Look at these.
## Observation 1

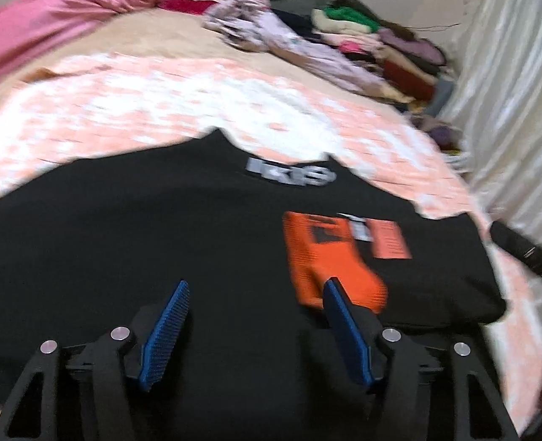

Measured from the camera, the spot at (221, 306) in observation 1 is 0.13 m away.
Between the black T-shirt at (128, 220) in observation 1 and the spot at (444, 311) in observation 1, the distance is 0.25 m.
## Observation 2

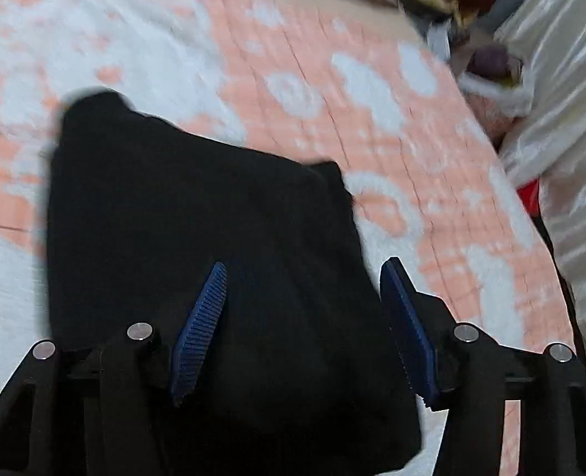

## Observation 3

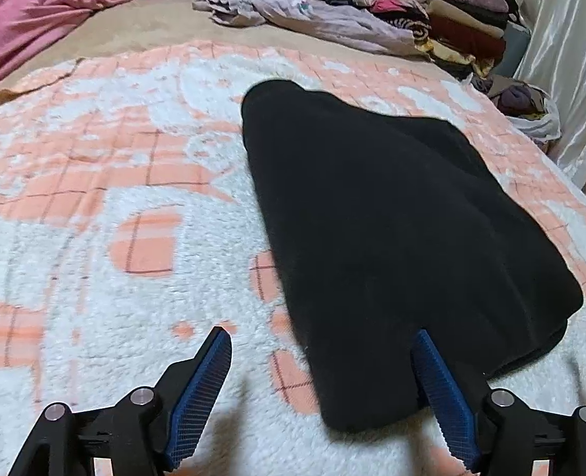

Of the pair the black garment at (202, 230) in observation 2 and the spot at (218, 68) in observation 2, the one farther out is the spot at (218, 68) in observation 2.
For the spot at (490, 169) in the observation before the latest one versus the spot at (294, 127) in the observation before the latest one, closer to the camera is the spot at (294, 127) in the observation before the latest one.
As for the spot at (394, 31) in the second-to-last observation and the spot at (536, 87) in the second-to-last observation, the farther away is the spot at (536, 87) in the second-to-last observation.
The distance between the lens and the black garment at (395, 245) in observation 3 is 0.15 m.
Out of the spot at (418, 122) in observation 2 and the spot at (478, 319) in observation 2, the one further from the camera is the spot at (418, 122) in observation 2.
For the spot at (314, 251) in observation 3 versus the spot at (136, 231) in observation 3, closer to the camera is the spot at (314, 251) in observation 3.
